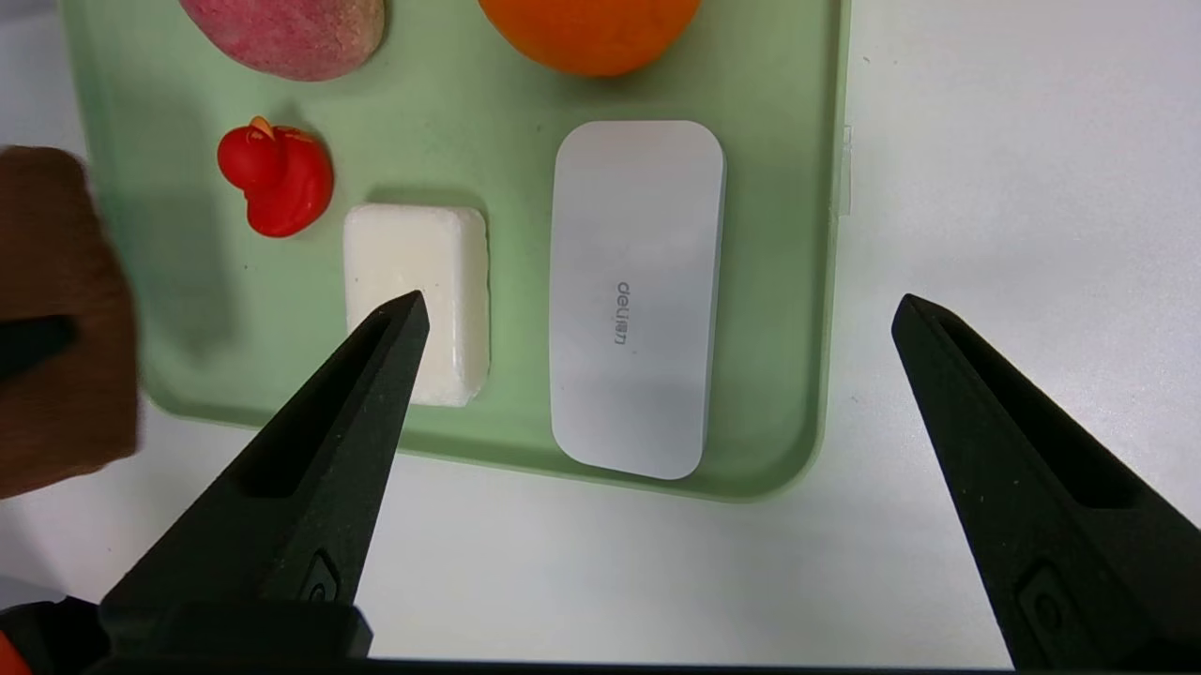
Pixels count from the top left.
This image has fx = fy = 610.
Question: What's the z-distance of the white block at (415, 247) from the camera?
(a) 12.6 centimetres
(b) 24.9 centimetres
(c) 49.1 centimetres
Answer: b

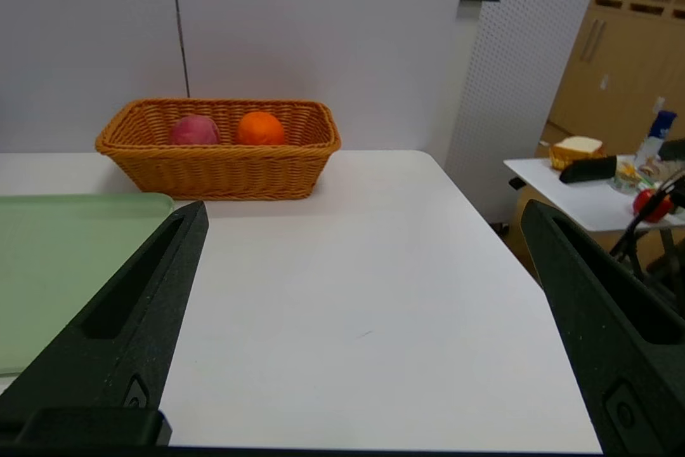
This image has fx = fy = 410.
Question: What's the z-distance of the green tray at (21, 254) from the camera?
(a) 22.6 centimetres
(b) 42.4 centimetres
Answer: b

